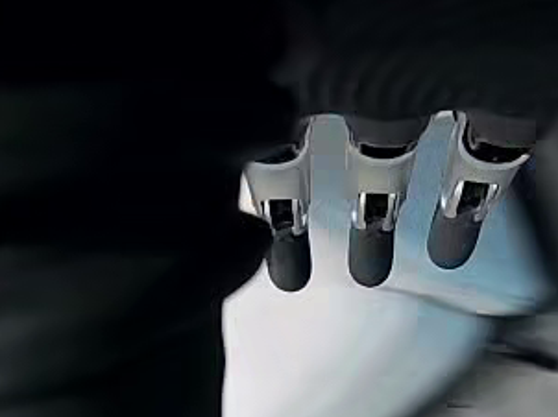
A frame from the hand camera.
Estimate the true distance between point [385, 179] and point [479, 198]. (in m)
0.026
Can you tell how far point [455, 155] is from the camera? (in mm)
133
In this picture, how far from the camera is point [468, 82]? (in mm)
69
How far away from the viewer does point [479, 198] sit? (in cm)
14.1
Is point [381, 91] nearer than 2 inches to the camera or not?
no
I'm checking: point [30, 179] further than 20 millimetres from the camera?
yes
